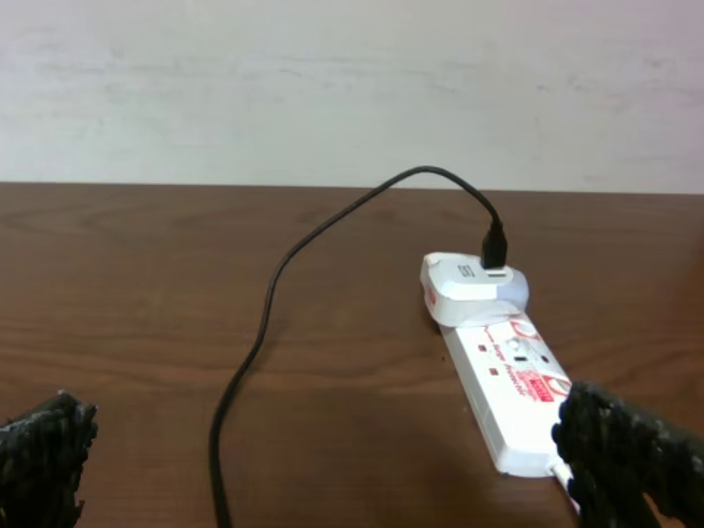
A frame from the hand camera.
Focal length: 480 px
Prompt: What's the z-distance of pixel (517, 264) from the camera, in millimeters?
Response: Approximately 485 millimeters

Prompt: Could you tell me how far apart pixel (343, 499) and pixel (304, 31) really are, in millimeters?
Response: Approximately 470 millimeters

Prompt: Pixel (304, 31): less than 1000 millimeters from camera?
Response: Yes

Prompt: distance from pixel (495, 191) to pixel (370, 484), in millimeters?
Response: Approximately 470 millimeters

